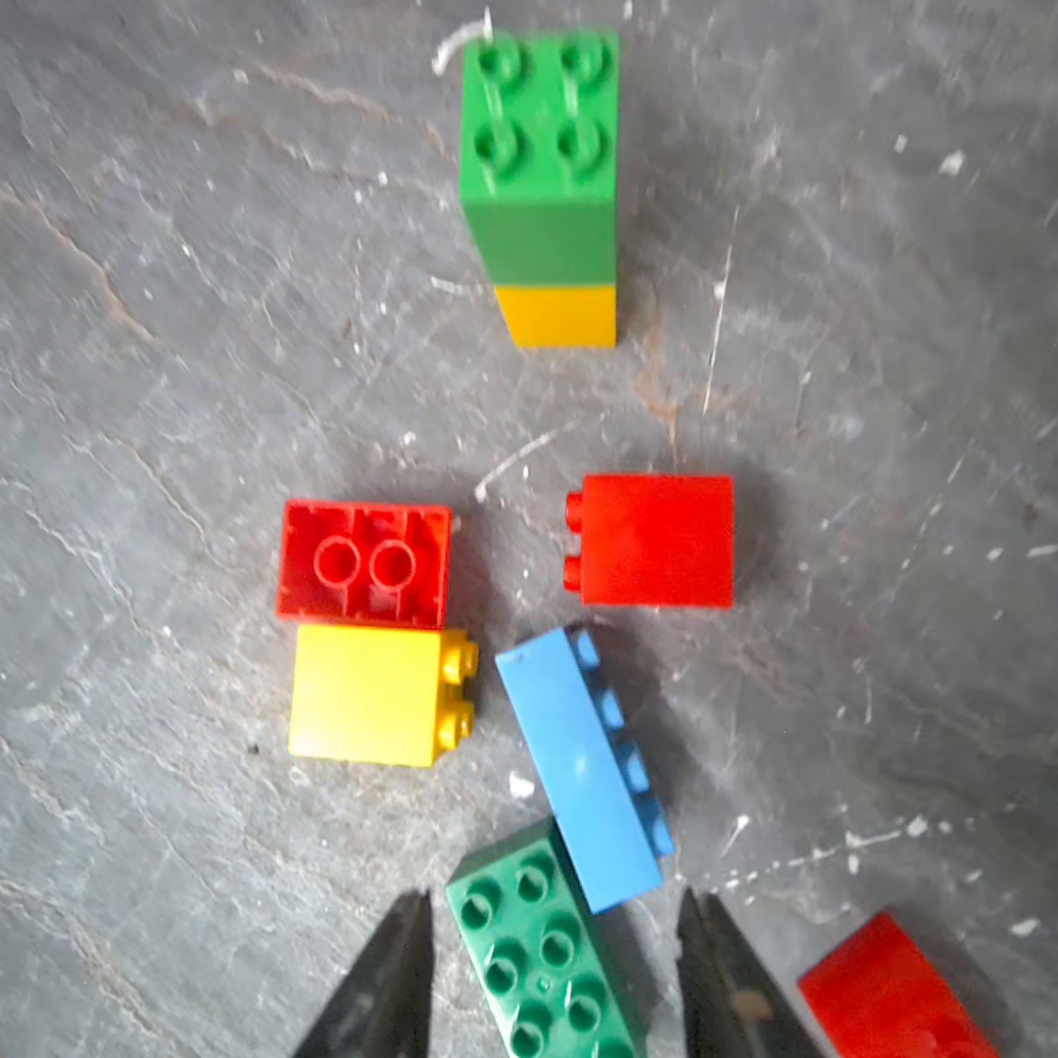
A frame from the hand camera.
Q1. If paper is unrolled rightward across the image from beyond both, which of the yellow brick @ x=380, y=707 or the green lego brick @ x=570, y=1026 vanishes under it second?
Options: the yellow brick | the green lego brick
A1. the green lego brick

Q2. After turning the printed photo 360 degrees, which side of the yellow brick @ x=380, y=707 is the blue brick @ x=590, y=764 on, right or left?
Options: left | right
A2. right

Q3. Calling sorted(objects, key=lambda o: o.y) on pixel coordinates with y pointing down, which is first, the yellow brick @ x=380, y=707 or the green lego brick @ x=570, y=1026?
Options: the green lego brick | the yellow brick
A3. the yellow brick

